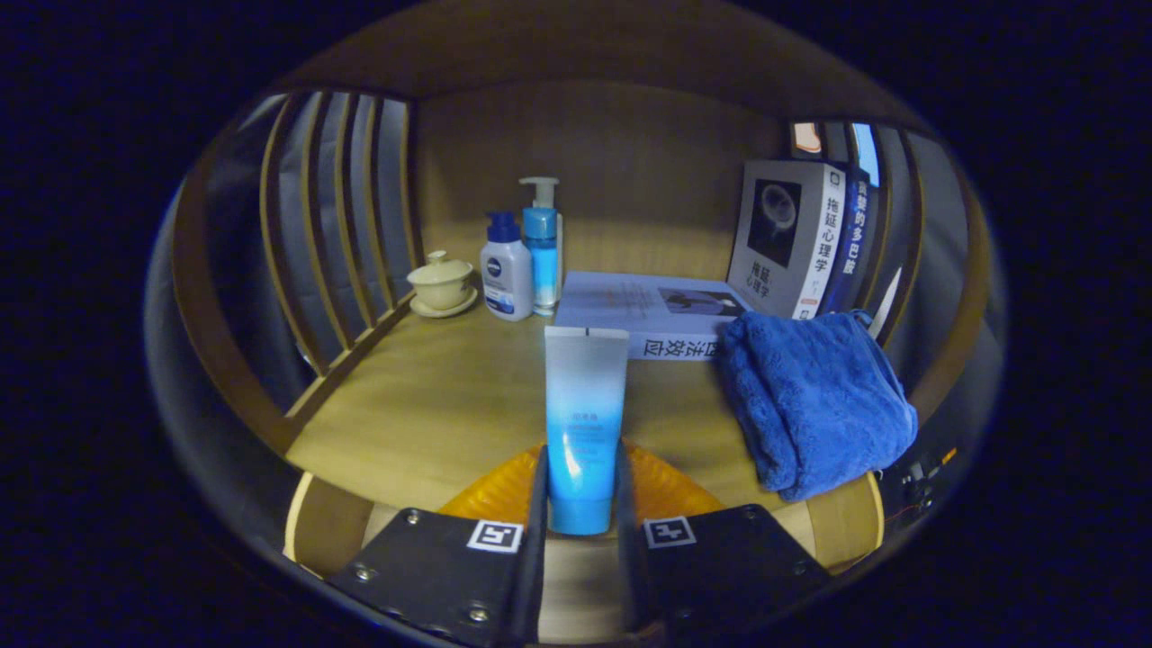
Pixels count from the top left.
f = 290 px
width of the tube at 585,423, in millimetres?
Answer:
Somewhere near 34 mm.
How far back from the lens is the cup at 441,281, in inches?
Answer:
11.6 in from the camera.
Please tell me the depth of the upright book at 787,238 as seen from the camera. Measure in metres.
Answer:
0.238 m.
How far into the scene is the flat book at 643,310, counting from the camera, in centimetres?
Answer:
Maybe 29.8 cm.
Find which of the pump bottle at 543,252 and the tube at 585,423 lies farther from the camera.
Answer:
It would be the pump bottle.
